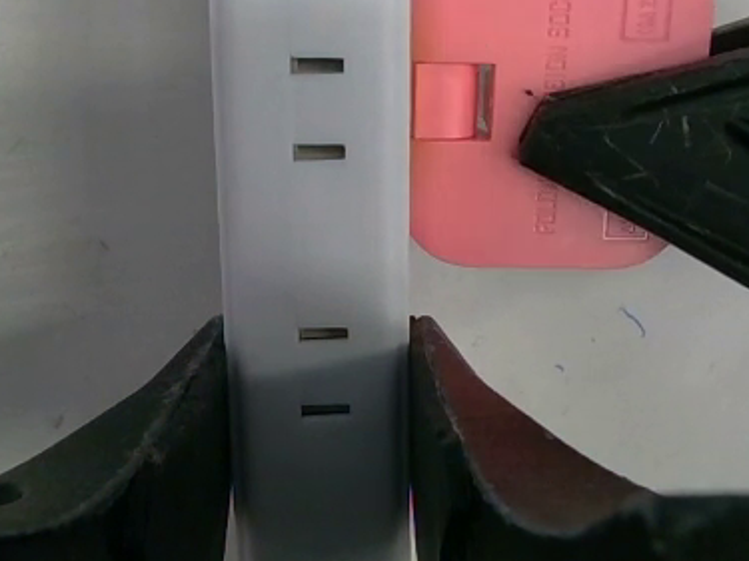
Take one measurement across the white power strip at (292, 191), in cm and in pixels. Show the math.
Real span: about 2.9 cm
Edge pixels: (221, 191), (409, 191)
Span in pixels = 409 - 221 = 188 px
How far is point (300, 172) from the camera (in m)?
0.12
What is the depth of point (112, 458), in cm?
8.3
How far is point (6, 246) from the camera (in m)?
0.16
